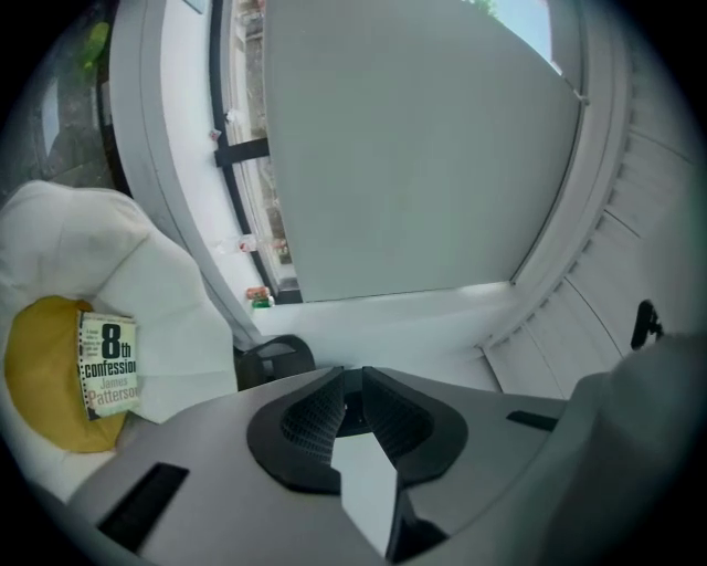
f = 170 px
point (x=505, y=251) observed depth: 1.06 metres
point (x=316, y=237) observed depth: 0.79 metres
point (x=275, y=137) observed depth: 0.47 metres
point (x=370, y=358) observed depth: 1.45 metres
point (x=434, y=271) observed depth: 1.10 metres
